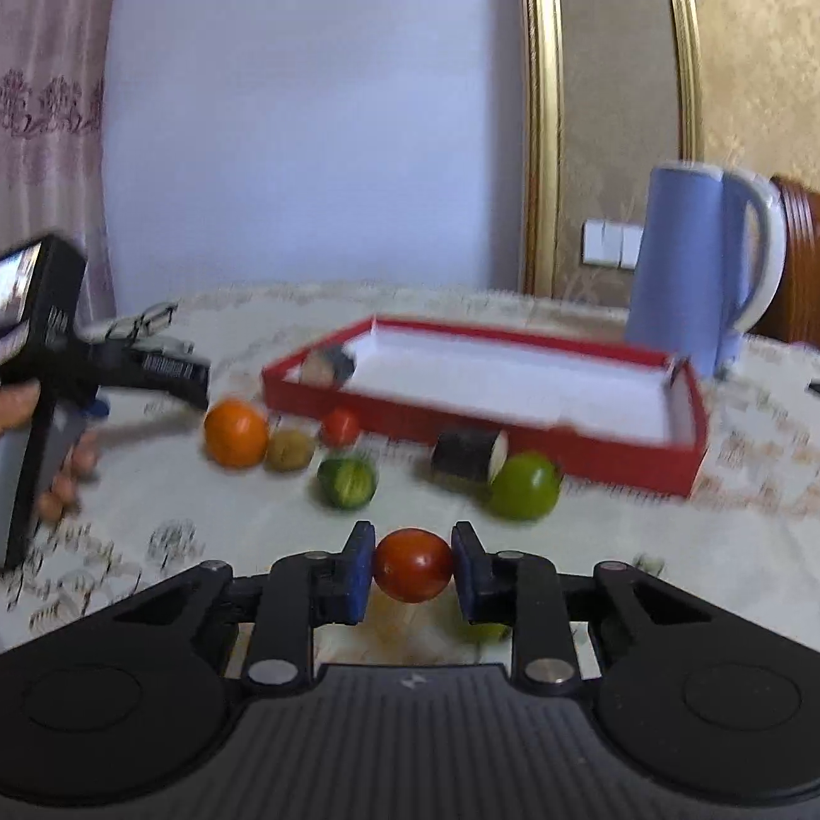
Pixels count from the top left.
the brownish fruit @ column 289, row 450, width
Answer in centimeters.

Roughly 2.9 cm.

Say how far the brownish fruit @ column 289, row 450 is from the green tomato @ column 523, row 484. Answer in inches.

I'd say 5.4 in.

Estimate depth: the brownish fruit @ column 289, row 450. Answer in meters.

It's roughly 0.274 m from the lens.

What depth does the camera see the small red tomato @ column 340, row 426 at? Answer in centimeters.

Approximately 30.5 cm.

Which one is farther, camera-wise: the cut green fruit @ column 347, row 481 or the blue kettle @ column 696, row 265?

My answer is the blue kettle.

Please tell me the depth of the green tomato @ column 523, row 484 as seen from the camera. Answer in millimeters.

Looks like 231 mm.

